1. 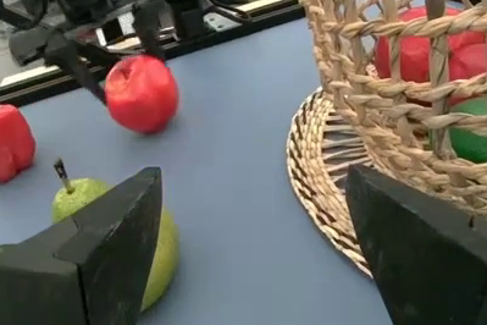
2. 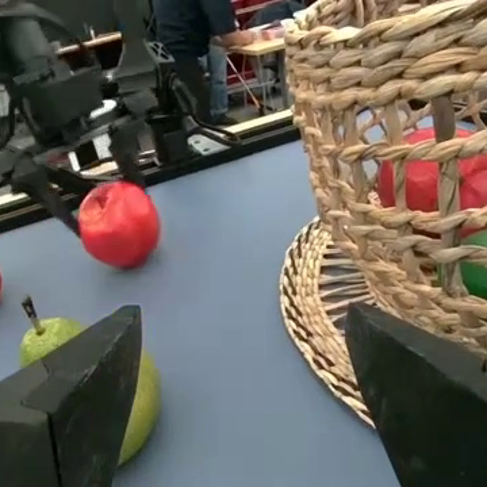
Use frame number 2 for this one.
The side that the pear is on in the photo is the left.
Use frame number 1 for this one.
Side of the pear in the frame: left.
